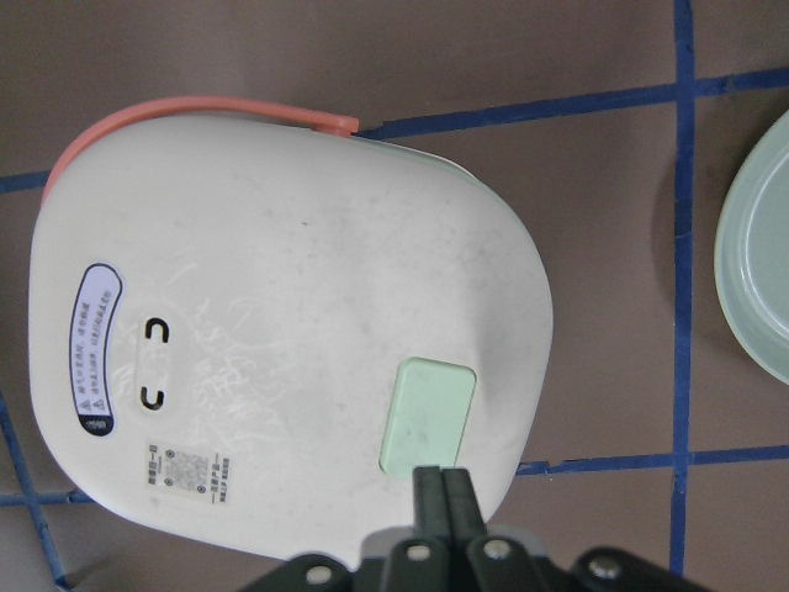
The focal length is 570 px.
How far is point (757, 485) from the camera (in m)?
0.384
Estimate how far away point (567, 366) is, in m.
0.372
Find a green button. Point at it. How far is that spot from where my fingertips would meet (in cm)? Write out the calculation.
Where the fingertips would meet: at (440, 506), depth ≈ 16.0 cm
Green button: at (428, 415), depth ≈ 18.9 cm
Forward = object depth − fingertip depth = 18.9 − 16.0 = 2.9 cm
Right of the fingertips ≈ -0.2 cm
Down from the fingertips ≈ -1.9 cm
Straight-line distance = √(forward² + right² + down²) = √(2.9² + (-0.2)² + (-1.9)²) = 3.5 cm
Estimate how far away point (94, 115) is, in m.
0.355
